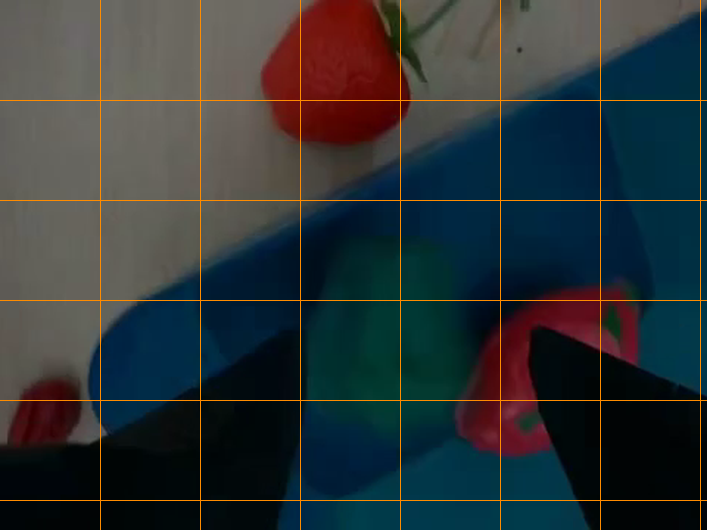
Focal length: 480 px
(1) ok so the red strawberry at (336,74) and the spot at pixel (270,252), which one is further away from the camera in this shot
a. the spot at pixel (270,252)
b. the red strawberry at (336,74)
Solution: a
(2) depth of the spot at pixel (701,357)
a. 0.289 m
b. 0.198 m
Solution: b
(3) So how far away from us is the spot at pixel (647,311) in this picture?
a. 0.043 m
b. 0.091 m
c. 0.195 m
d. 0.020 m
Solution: c
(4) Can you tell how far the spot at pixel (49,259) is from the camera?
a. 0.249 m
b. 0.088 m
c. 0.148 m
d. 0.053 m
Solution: c
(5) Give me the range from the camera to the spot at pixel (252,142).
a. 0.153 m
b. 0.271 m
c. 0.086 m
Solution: a
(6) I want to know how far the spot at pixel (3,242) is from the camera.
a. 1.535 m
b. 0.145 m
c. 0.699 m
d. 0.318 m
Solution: b
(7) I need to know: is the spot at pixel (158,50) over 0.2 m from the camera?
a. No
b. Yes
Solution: a
